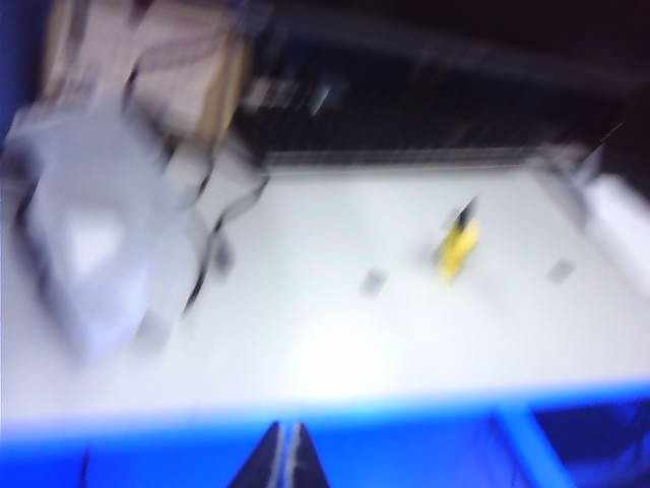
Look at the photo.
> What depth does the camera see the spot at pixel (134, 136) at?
Approximately 404 mm
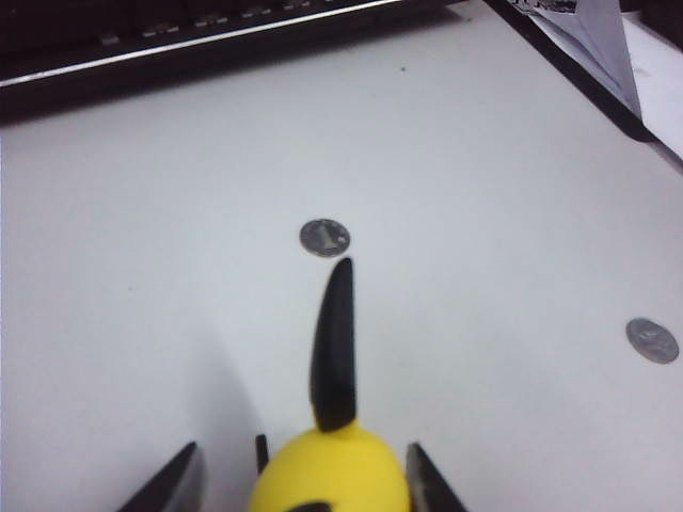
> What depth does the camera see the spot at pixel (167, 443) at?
Approximately 121 mm
